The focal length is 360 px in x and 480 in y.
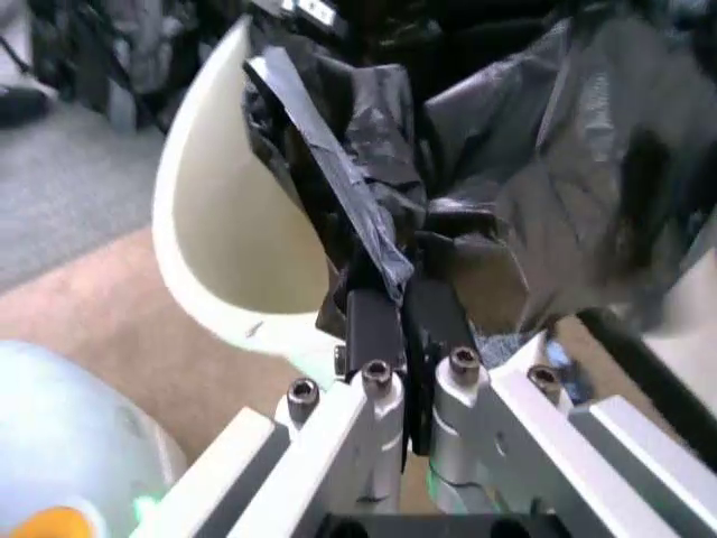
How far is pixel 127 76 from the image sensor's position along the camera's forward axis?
0.832 m

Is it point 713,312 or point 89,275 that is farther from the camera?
point 89,275

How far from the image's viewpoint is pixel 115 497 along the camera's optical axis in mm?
273

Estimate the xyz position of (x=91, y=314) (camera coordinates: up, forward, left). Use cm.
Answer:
(-5.8, 65.7, 47.8)

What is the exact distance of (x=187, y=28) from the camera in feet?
2.866

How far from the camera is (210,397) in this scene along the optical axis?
55.9cm

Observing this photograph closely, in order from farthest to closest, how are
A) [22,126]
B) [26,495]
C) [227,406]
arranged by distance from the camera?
[22,126], [227,406], [26,495]

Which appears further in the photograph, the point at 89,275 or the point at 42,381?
the point at 89,275

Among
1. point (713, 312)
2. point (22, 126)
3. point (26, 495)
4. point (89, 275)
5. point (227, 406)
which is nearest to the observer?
point (26, 495)

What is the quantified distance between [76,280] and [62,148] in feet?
1.374

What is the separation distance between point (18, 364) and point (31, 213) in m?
0.666

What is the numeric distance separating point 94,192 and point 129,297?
1.007ft

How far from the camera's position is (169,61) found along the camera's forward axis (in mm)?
837

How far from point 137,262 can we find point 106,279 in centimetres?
5.7

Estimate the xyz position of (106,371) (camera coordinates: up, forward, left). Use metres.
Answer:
(-0.123, 0.594, 0.406)

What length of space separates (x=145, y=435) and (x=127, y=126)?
0.791 metres

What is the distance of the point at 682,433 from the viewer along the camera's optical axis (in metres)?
0.473

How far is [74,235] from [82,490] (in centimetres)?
66.7

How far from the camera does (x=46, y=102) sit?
1.074 meters

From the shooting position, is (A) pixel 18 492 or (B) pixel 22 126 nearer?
(A) pixel 18 492

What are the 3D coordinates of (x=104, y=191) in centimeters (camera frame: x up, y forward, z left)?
(14.0, 84.0, 58.0)

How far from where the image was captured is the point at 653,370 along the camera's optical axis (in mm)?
493

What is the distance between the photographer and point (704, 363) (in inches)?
17.14
